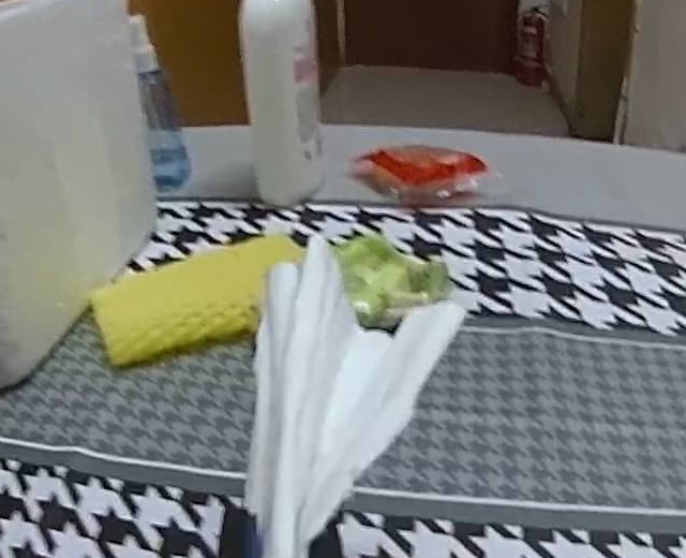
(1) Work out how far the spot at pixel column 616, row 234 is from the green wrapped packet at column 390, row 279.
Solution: 0.180 m
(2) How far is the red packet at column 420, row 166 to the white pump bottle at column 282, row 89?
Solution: 0.102 m
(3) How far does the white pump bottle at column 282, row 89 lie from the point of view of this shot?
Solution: 0.387 m
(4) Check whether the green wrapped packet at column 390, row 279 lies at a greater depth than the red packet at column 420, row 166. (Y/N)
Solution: N
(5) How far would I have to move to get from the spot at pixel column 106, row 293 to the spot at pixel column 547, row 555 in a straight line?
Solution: 0.238 m
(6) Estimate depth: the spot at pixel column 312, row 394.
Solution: 0.133 m
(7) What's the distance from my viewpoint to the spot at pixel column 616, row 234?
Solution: 0.391 m
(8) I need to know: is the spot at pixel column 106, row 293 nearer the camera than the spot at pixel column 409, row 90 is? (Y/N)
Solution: Y
